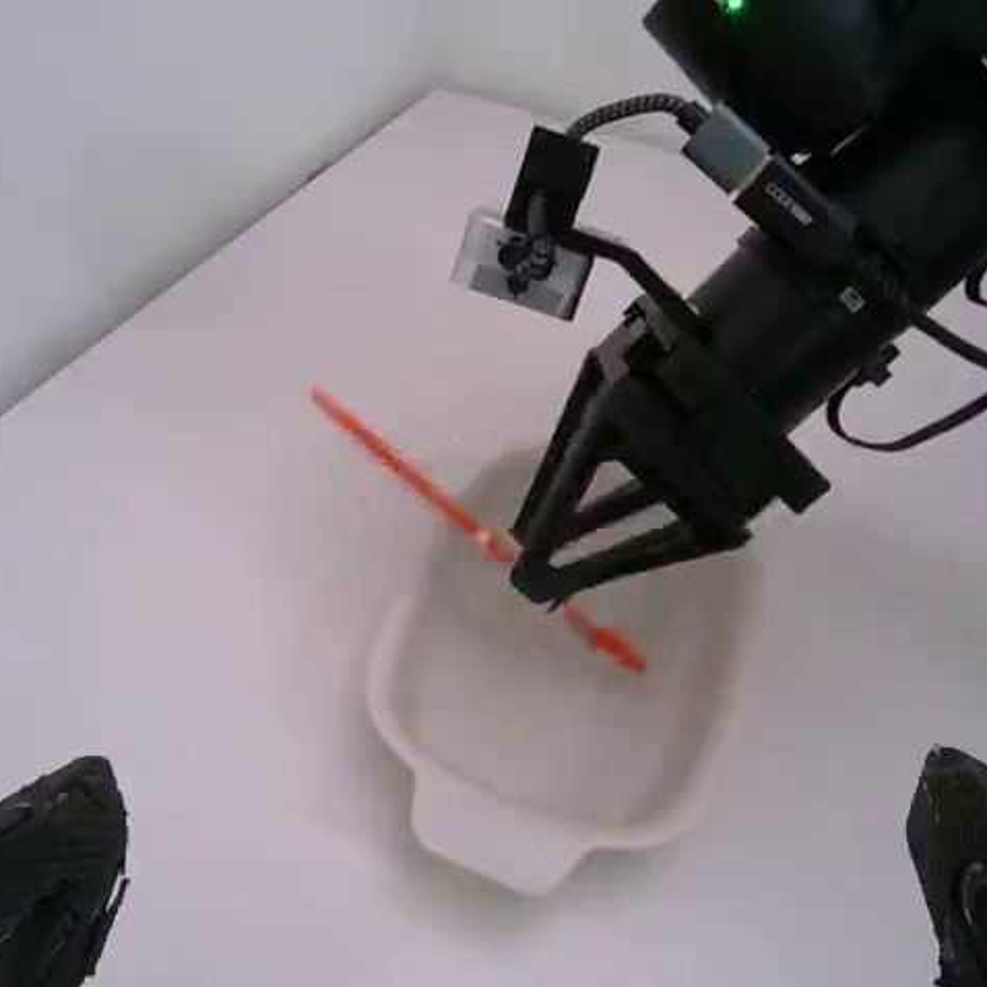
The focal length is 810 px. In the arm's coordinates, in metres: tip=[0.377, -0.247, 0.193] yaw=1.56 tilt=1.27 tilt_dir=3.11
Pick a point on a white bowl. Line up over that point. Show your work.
White bowl: pixel (459, 814)
Spot straight below the gripper: below the picture
Gap right in the picture ≈ -0.006 m
Gap up in the picture ≈ 0.082 m
Picture right, in the arm's axes = (cos(yaw), sin(yaw)) = (cos(1.56), sin(1.56)) = (0.011, 1.000)
Picture up, in the arm's axes = (-sin(yaw), cos(yaw)) = (-1.000, 0.011)
Move = gap right × picture right + gap up × picture up = -0.006 × (0.011, 1.000) + 0.082 × (-1.000, 0.011) = (-0.082, -0.005) m
Target = tip + move = (0.377, -0.247) + (-0.082, -0.005) = (0.295, -0.252) m
Distance to move = √((-0.082)² + (-0.005)²) = 0.082 m
Lined up before moving (within 0.02 m)? 0.082 ≥ 0.02, so no
